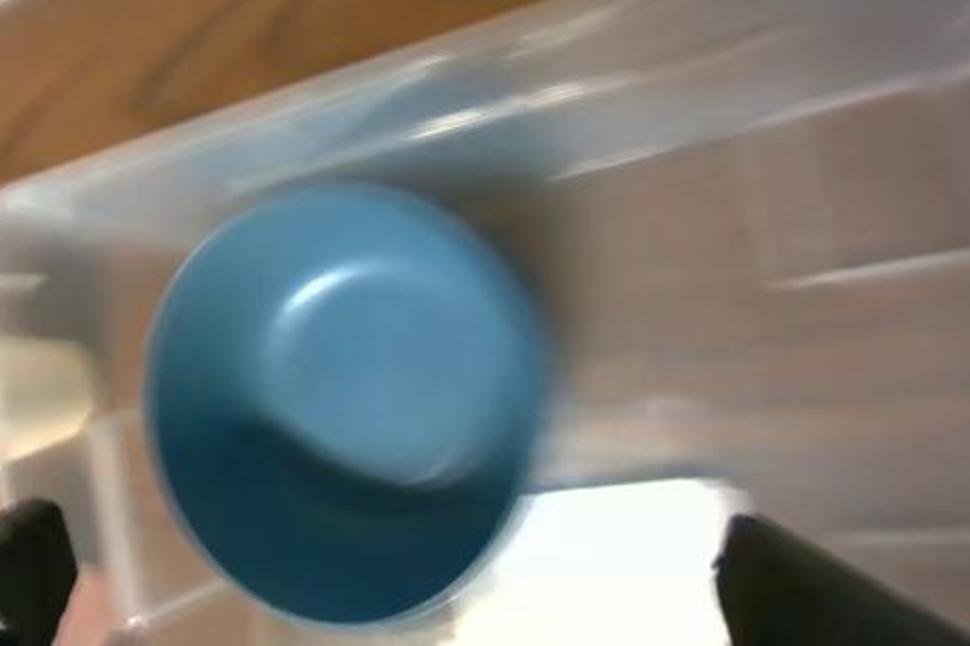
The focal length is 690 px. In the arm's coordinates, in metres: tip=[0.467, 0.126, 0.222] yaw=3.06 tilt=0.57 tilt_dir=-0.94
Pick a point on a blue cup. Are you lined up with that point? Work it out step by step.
Blue cup: pixel (346, 378)
Where the gripper would land: (585, 387)
Error right in the image ≈ -0.105 m
Error up in the image ≈ 0.002 m
Image right, in the arm's axes = (cos(yaw), sin(yaw)) = (cos(3.06), sin(3.06)) = (-0.997, 0.082)
Image up, in the arm's axes = (-sin(yaw), cos(yaw)) = (-0.082, -0.997)
Move = error right · image right + error up · image up = -0.105 · (-0.997, 0.082) + 0.002 · (-0.082, -0.997) = (0.105, -0.011) m
Target = tip + move = (0.467, 0.126) + (0.105, -0.011) = (0.572, 0.115) m
Length of the move = √(0.105² + (-0.011)²) = 0.106 m
Lined up (within 0.02 m)? 0.106 ≥ 0.02, so no
